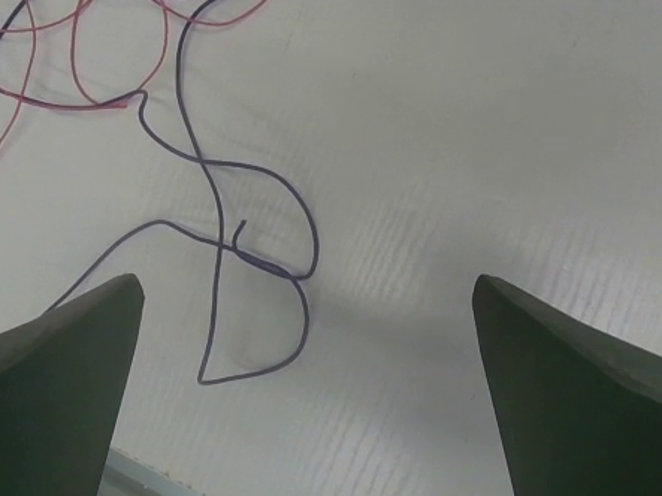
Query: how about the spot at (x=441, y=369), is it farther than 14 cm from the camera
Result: Yes
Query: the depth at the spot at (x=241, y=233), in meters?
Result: Maybe 0.258 m.
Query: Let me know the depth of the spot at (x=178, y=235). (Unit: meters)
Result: The depth is 0.264 m.
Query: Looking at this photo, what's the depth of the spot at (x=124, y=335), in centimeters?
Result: I'd estimate 13.5 cm.
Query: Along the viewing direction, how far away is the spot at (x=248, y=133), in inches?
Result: 10.2 in from the camera.
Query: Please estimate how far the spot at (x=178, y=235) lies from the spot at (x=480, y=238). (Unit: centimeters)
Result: 13.4 cm or so.
